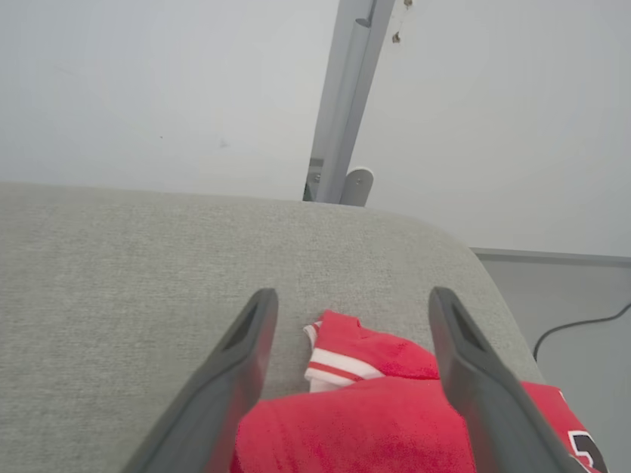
Of the two, the vertical post @ column 348, row 91 and the garment @ column 351, row 431, which is closest to the camera? Answer: garment
How much distance separates the camera from pixel column 608, row 72 (m)? Number only. Answer: 0.511
Give me the range from the camera to pixel column 574, row 217. [m] Number only. Answer: 0.727
